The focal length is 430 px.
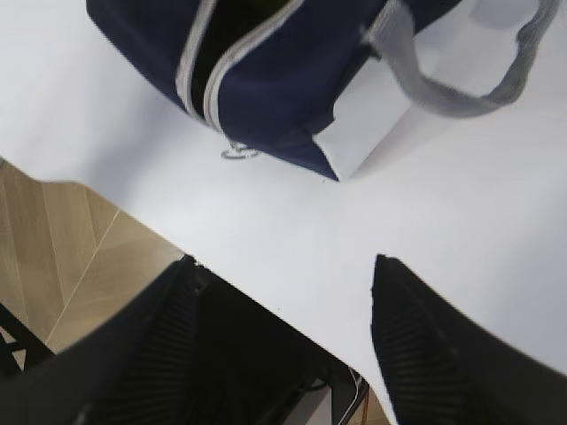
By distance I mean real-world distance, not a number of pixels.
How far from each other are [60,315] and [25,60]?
3.499ft

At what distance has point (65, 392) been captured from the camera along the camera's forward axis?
63 millimetres

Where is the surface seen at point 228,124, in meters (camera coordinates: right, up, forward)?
(-0.029, 0.036, 0.220)

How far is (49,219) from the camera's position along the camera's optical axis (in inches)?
52.00

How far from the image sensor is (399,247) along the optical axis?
1.153ft

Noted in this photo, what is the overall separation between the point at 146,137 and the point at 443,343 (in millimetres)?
376

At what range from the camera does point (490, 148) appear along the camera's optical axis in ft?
1.106

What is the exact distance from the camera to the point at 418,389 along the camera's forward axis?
0.087 m

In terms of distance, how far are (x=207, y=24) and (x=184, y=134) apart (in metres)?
0.212

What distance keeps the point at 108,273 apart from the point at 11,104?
912 millimetres

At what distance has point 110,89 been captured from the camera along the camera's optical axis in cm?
42.1

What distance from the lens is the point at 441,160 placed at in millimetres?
346

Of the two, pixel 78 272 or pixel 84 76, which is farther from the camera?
pixel 78 272

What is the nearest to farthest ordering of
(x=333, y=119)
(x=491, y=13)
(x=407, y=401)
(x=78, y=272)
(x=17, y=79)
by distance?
1. (x=407, y=401)
2. (x=333, y=119)
3. (x=491, y=13)
4. (x=17, y=79)
5. (x=78, y=272)

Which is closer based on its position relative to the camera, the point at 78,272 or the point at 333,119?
the point at 333,119

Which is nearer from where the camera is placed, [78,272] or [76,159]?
[76,159]

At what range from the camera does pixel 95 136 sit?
422mm

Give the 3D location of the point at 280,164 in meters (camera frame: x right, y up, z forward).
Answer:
(-0.004, 0.028, 0.379)

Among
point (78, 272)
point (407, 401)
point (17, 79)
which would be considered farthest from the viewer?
point (78, 272)

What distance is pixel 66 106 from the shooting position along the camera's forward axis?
0.431 m

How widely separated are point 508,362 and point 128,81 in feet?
1.362

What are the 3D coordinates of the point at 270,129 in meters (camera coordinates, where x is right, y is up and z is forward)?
(-0.007, 0.034, 0.220)

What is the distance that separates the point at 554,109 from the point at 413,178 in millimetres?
112
